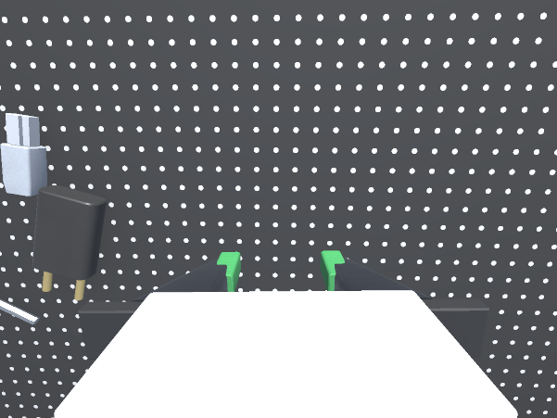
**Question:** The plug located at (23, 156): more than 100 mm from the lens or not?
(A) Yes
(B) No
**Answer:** A

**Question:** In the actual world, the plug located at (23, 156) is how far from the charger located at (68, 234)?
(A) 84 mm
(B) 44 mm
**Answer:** B

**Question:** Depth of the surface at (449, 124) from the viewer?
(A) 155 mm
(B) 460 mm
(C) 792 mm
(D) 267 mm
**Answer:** A

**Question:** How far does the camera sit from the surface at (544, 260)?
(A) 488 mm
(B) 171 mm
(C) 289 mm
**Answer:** B

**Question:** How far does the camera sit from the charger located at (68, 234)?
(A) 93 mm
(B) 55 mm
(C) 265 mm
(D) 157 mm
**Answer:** D

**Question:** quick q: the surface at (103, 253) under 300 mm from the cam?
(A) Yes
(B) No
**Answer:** A

